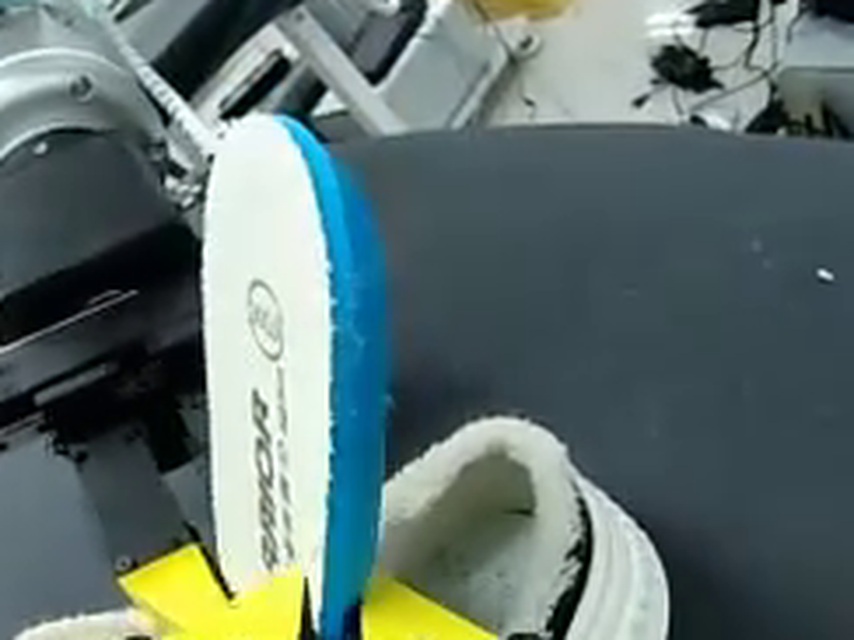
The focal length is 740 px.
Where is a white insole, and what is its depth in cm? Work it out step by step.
Pixel: (267, 365)
Edge pixels: (286, 115), (306, 590)
Size in pixels = sqrt((306 - 286)^2 + (590 - 115)^2) = 475 px
True size ≈ 7.0 cm
Distance = focal length * true size / size in pixels = 740 * 7.0 / 475 = 10.9 cm
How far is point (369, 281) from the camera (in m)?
0.097
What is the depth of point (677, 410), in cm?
18.9
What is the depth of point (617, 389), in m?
0.207
